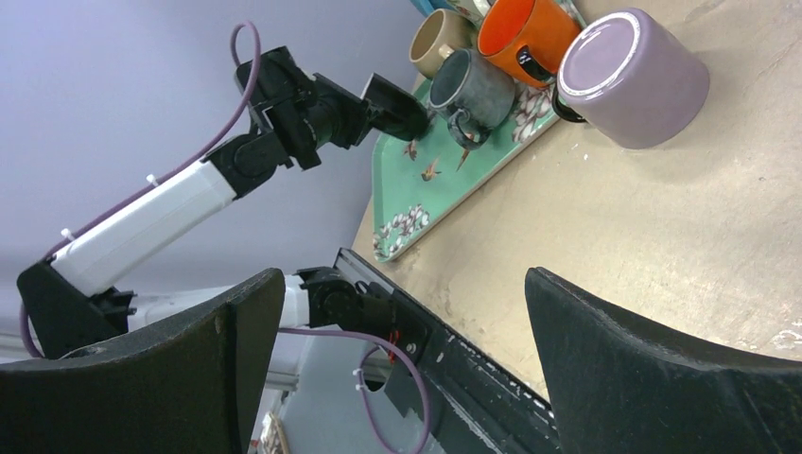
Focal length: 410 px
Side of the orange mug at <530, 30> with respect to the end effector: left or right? Right
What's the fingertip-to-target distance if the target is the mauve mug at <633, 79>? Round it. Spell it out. Twenty-six centimetres
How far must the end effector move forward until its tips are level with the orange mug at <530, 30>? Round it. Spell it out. Thirty-four centimetres
